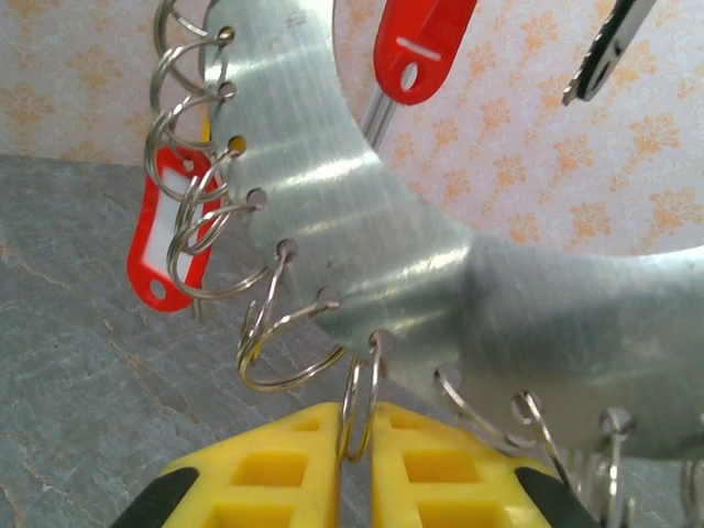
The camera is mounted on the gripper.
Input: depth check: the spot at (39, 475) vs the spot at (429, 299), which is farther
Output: the spot at (39, 475)
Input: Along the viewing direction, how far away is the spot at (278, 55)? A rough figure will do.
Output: 8 centimeters
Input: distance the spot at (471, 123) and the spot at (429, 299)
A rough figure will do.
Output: 70 centimeters
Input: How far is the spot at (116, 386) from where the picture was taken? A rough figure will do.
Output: 29 centimeters
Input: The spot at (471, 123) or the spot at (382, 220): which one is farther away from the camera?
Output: the spot at (471, 123)
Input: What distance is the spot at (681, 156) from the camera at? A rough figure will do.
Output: 50 centimeters
